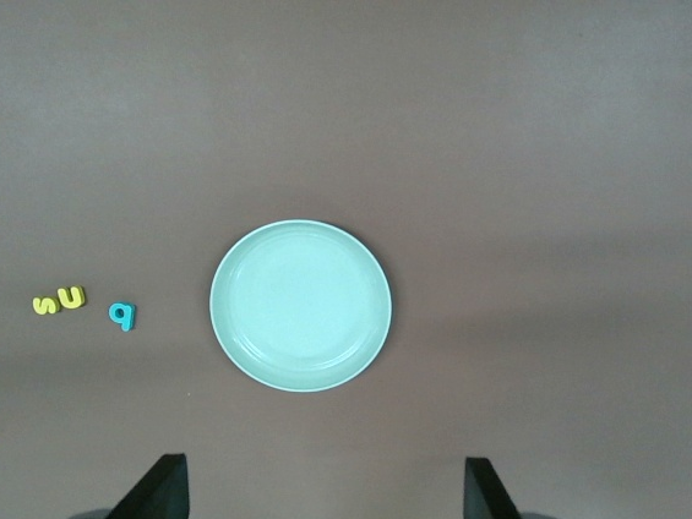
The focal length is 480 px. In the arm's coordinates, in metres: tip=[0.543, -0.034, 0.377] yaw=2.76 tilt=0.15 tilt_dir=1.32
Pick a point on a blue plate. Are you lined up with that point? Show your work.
Blue plate: pixel (300, 299)
Spot straight below the gripper: (341, 262)
Error right in the picture ~ -0.047 m
Error up in the picture ~ -0.043 m
Picture right, in the arm's axes = (cos(yaw), sin(yaw)) = (cos(2.76), sin(2.76)) = (-0.928, 0.372)
Picture up, in the arm's axes = (-sin(yaw), cos(yaw)) = (-0.372, -0.928)
Move = error right * picture right + error up * picture up = -0.047 * (-0.928, 0.372) + (-0.043) * (-0.372, -0.928) = (0.060, 0.022) m
Target = tip + move = (0.543, -0.034) + (0.060, 0.022) = (0.603, -0.012) m
Distance to move = sqrt(0.060**2 + 0.022**2) = 0.064 m
Lined up (within 0.02 m)? 0.064 >= 0.02, so no
